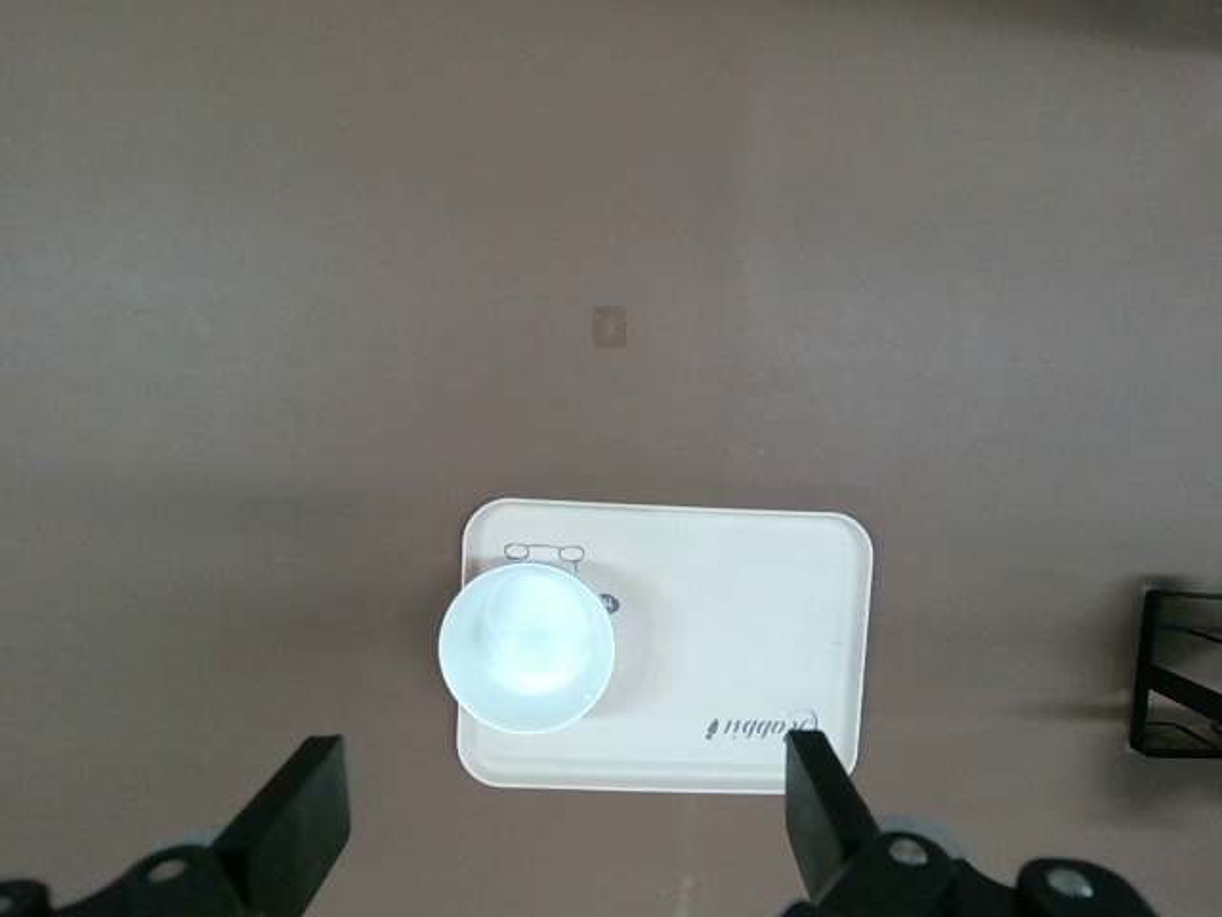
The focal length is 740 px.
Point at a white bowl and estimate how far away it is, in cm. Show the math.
Position in the image: (526, 644)
Edge pixels: (438, 649), (613, 649)
Size in the image = 613 − 438 = 175 px
Actual size ≈ 12.0 cm
Depth = focal length × actual size / size in the image = 740 × 12.0 / 175 = 50.7 cm
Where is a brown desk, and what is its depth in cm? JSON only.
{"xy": [611, 230], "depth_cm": 53.8}
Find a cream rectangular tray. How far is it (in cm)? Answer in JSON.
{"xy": [764, 631], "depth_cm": 56.3}
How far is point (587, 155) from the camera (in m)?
0.533
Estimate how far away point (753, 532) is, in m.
0.557
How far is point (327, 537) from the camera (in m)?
0.548
